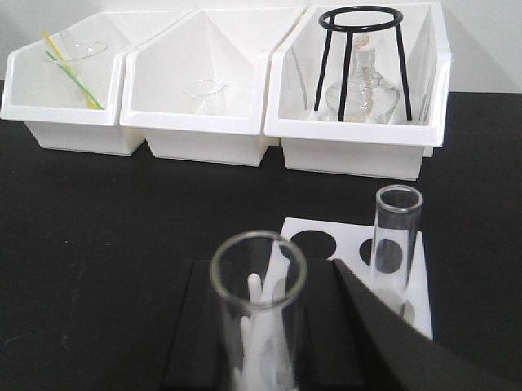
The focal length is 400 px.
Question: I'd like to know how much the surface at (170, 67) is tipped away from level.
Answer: 84°.

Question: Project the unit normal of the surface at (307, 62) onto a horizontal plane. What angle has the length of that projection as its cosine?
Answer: 1°.

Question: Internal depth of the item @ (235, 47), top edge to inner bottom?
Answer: 108 millimeters.

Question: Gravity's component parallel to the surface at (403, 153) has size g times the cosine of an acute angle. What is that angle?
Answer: 12°.

